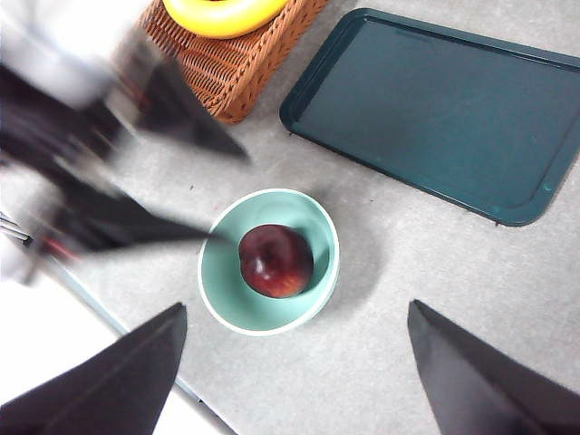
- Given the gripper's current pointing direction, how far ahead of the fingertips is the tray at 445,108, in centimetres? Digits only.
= 28.5
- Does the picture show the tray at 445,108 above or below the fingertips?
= above
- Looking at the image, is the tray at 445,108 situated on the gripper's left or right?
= right
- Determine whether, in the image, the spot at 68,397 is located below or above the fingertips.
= below
